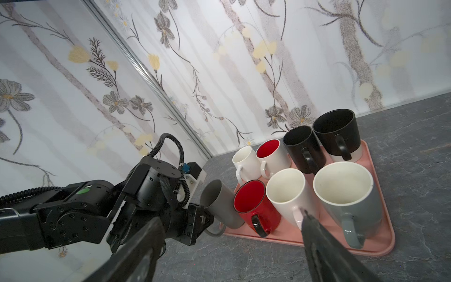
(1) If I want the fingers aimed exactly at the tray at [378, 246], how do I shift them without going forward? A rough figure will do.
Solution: 0.23 metres to the right, 0.17 metres down.
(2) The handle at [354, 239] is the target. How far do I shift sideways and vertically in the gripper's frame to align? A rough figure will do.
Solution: 0.16 metres to the right, 0.12 metres down.
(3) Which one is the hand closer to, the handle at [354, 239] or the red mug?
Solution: The handle.
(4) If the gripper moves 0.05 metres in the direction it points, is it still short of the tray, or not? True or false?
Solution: True.
